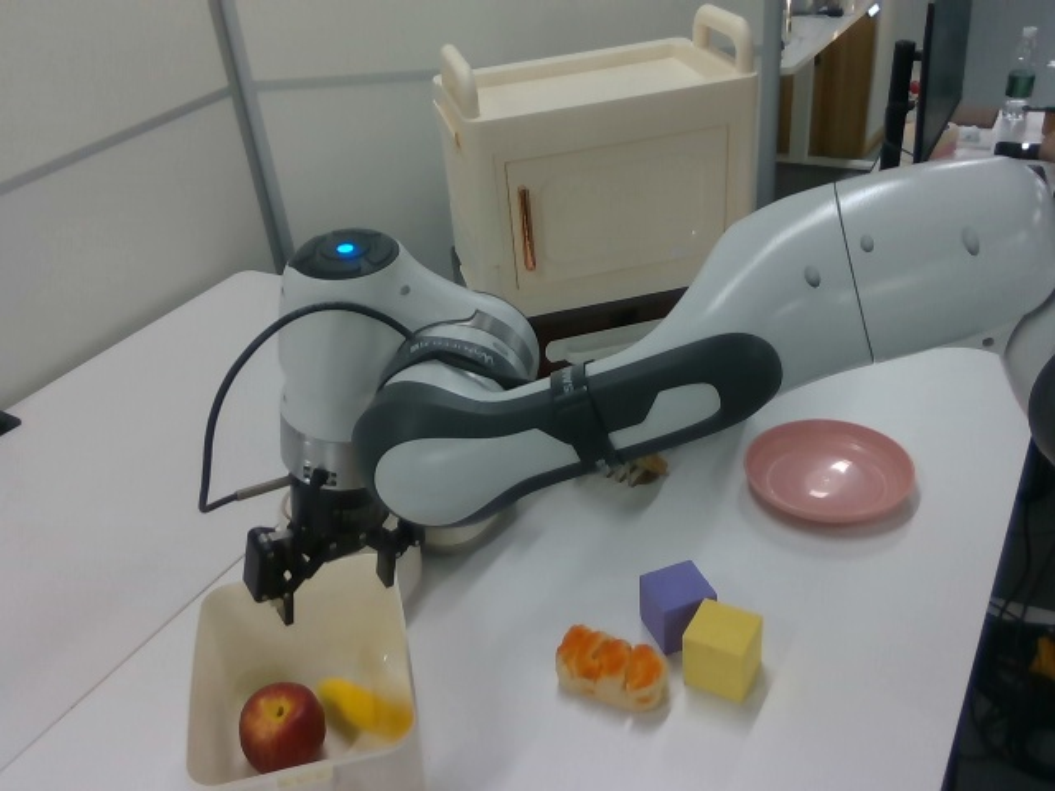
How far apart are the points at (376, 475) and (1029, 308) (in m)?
0.382
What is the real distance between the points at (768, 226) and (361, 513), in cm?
36.9
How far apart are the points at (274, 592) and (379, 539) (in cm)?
9.3
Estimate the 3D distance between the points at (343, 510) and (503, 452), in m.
0.214
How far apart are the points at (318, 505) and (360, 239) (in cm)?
20.9
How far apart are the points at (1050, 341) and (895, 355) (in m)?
0.080
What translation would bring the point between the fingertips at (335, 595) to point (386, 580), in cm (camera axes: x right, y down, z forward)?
4.2, -1.1, 1.1
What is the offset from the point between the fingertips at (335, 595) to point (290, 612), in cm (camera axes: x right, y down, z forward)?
-2.9, 0.6, -3.9
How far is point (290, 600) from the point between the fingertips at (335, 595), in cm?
5.5
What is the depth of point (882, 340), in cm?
56.6
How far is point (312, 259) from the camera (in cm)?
63.6
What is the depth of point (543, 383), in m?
0.578
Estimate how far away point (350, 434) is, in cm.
69.2
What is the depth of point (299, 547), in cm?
78.2
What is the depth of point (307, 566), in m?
0.791
